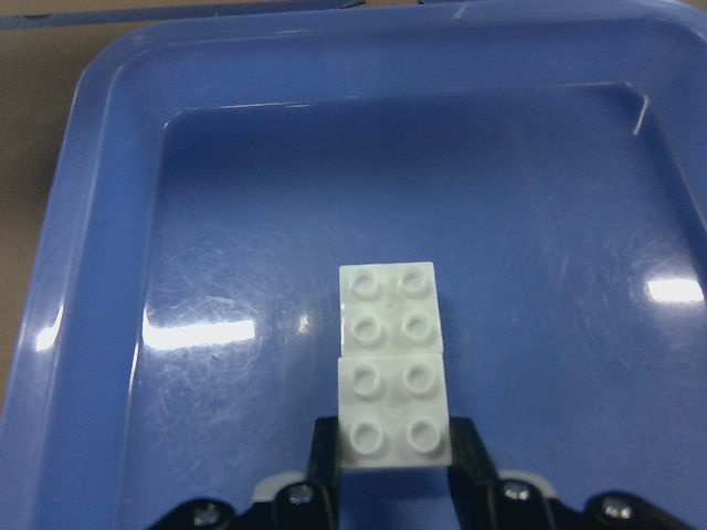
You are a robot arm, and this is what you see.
- Looking at the block at (389, 300), how wide is it?
- roughly 31mm
- I'd like the distance from the camera to the block at (389, 300).
- roughly 166mm
